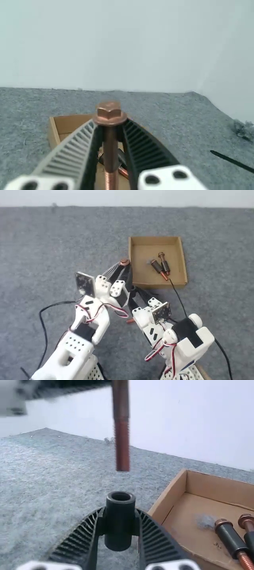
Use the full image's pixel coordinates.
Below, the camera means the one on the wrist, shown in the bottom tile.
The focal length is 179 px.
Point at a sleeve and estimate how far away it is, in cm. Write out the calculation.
Pixel: (119, 521)
Opposite edges: (118, 551), (119, 491)
Apparent size = sqrt((119 - 118)**2 + (551 - 491)**2) = 60 px
True size ~ 4.0 cm
Distance = focal length * true size / apparent size = 179 * 4.0 / 60 = 11.9 cm
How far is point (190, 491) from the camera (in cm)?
27.7
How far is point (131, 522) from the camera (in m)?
0.117
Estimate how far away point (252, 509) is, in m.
0.238
